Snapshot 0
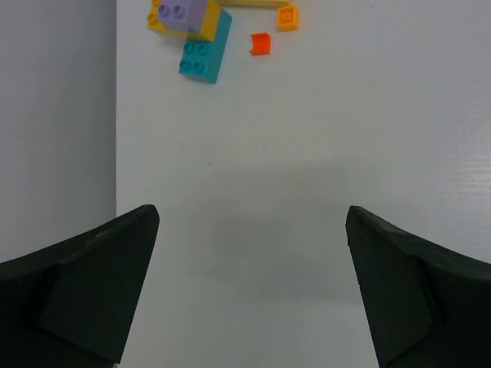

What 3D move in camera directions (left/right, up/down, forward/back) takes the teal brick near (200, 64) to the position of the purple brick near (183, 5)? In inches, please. left 0.2; up 1.4; back 1.4
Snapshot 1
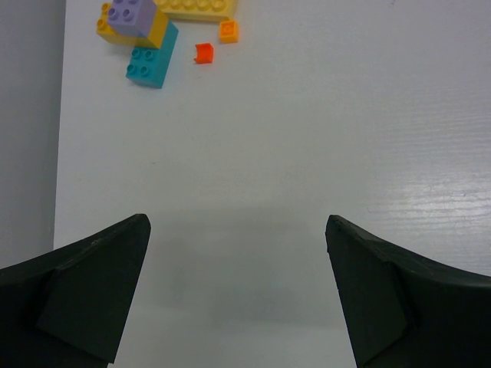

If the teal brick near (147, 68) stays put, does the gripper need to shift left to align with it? yes
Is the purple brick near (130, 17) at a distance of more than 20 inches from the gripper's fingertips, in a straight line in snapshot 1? no
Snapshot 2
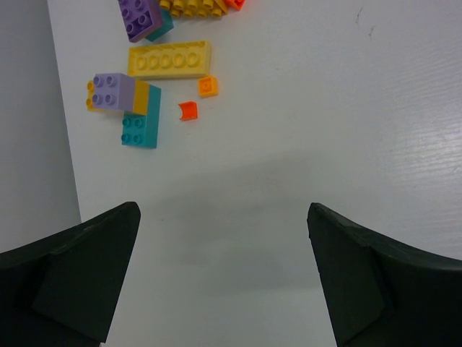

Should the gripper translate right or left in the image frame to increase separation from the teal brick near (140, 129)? right
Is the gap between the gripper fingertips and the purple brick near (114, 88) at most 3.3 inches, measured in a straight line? no
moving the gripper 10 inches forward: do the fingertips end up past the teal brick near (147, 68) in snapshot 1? yes
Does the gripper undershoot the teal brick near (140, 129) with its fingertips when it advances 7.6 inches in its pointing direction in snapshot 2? no
